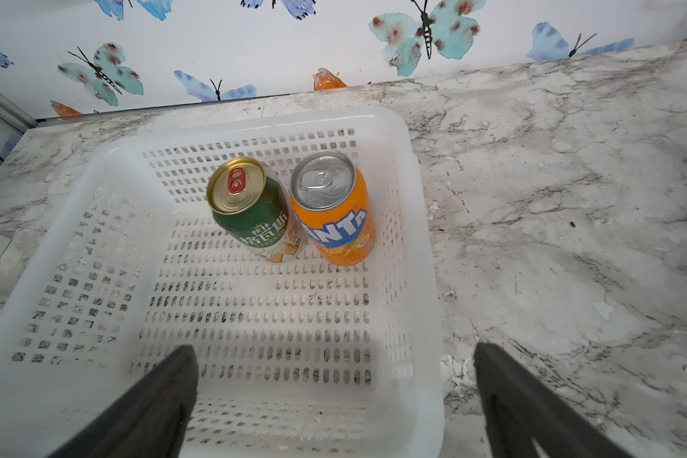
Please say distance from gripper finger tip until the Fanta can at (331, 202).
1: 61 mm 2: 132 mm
2

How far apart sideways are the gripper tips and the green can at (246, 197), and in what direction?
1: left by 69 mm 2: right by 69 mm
1

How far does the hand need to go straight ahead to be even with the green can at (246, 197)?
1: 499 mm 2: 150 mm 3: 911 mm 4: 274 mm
2

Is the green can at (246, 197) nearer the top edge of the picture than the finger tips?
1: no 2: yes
2

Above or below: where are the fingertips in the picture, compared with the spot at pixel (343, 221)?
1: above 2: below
2

